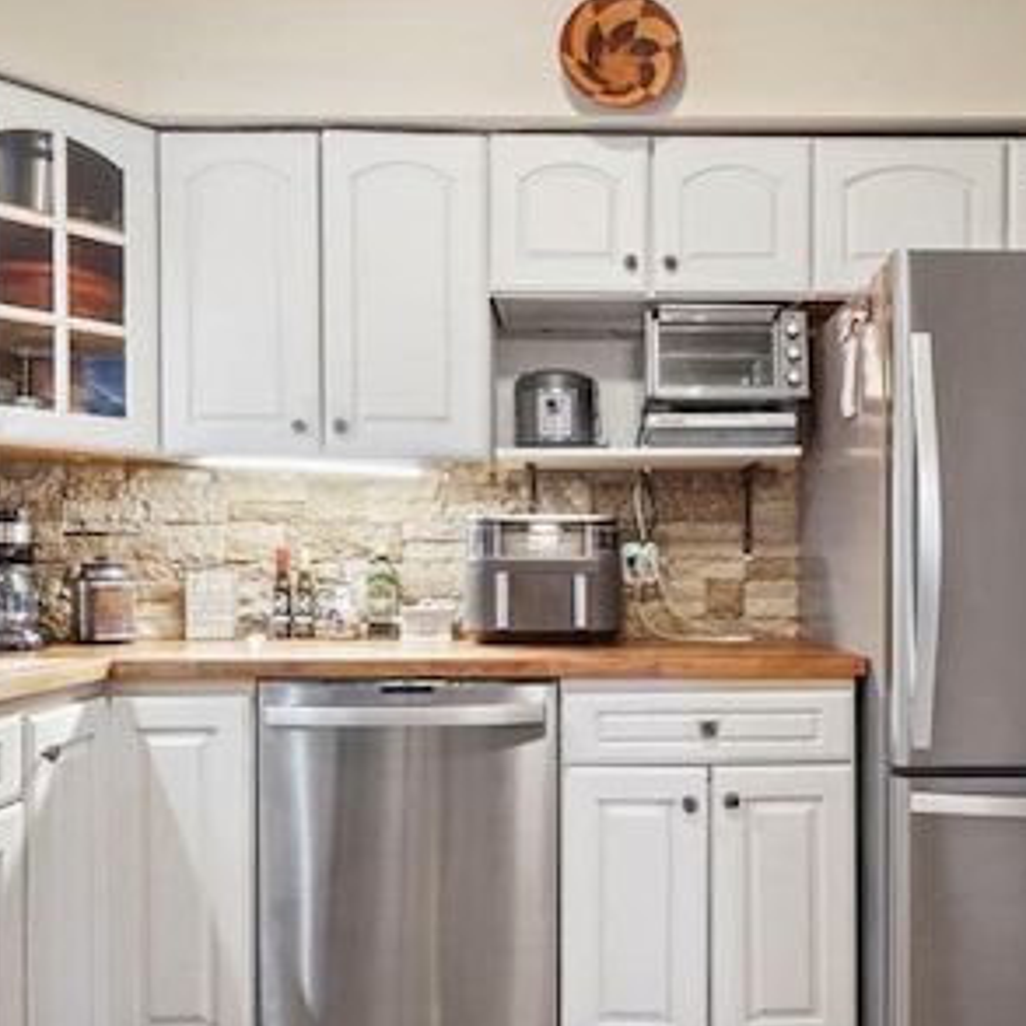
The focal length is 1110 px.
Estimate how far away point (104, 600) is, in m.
2.706
